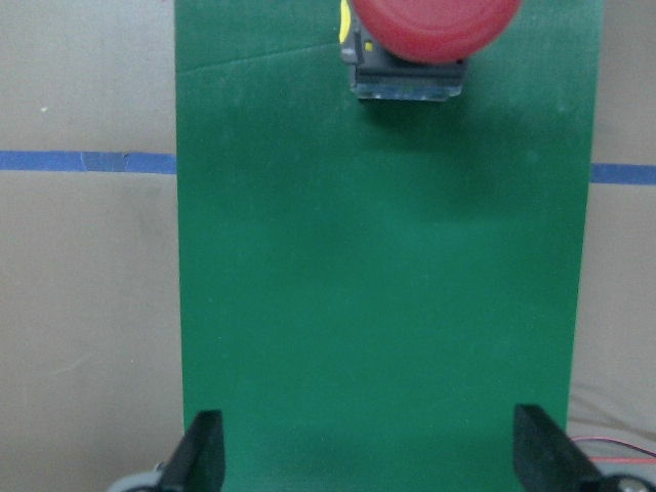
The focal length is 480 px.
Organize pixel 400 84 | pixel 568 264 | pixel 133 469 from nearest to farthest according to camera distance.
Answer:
pixel 400 84 < pixel 568 264 < pixel 133 469

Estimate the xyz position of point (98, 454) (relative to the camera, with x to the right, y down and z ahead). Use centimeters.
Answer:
(-12.9, 11.7, 26.5)

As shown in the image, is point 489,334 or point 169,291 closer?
point 489,334

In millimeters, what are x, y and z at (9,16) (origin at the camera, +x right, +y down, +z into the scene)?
(-161, -115, 237)

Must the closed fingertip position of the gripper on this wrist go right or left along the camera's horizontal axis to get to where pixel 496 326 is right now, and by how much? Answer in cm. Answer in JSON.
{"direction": "right", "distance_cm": 5.1}

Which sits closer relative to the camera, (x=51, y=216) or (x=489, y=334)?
(x=489, y=334)

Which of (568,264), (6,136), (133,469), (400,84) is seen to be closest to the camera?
(400,84)

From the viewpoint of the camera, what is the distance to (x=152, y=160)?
0.801 ft

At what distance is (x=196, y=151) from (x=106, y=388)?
161mm

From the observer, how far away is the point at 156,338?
25.6 centimetres

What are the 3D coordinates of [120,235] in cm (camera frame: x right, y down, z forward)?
(-11.0, -0.6, 25.0)

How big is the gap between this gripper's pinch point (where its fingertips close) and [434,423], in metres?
0.039

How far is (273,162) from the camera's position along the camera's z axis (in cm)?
17.3

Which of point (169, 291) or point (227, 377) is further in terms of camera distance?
point (169, 291)

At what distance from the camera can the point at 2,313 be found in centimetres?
25.6

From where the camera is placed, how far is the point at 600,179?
24.0 cm

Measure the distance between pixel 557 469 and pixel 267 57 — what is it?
0.154m

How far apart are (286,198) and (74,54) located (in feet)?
0.496

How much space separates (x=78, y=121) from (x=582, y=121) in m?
0.231

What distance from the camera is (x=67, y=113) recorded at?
242 mm

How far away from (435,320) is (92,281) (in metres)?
0.181

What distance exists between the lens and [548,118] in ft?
0.556

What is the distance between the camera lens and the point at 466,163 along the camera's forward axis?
173 millimetres

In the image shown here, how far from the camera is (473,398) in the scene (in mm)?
183

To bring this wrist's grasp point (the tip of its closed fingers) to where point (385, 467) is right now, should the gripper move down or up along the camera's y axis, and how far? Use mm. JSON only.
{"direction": "down", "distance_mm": 30}

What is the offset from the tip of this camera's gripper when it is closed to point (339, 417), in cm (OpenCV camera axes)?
(-0.8, 0.9, 2.5)

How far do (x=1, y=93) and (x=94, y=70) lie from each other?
0.051 meters
